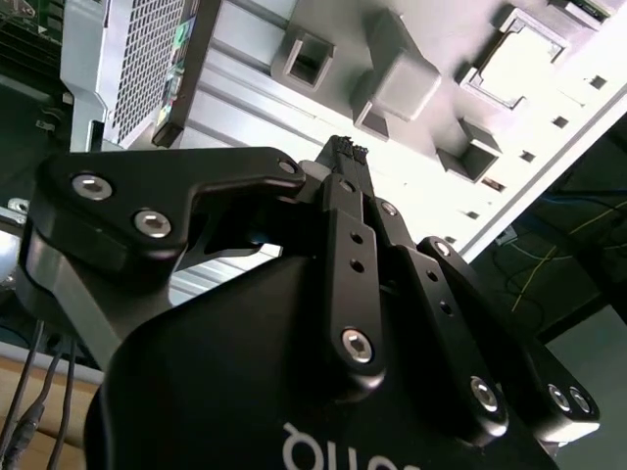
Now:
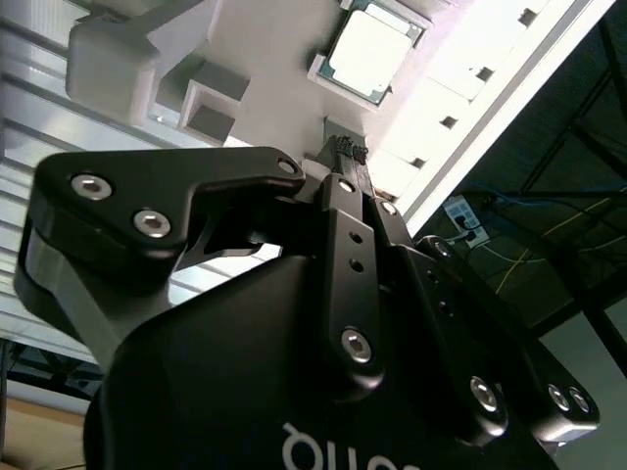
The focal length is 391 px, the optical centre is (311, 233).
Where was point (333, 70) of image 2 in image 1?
[482, 80]
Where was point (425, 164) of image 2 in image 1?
[534, 157]
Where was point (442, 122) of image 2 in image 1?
[553, 122]
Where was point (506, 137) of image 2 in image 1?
hidden
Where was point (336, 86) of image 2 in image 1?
[481, 93]
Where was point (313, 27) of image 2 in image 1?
[468, 45]
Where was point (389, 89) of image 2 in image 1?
[523, 95]
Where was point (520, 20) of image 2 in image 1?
out of view
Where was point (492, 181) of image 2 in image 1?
hidden
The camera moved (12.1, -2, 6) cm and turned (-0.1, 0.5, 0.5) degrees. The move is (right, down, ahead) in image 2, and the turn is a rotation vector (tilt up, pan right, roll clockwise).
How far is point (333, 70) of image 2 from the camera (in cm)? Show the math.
Match in image 1: (482, 80)
Lens distortion: small
With the camera's turn undone = (482, 80) rotated by (0.1, -0.5, -0.5) degrees = (477, 78)
Shift in x = 477 - 333 = 144 px
Pixels from centre = 477 - 311 = 166 px
Depth = (focal length * move right - pixels from centre * move ahead) / shift = (391 * 12.1 - 166 * 6) / 144 = (4731.1 - 996) / 144 = 3735.1 / 144 = 25.9 cm
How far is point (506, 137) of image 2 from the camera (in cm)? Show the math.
Match in image 1: hidden, so can't triangulate
Estimated depth: about 115.7 cm
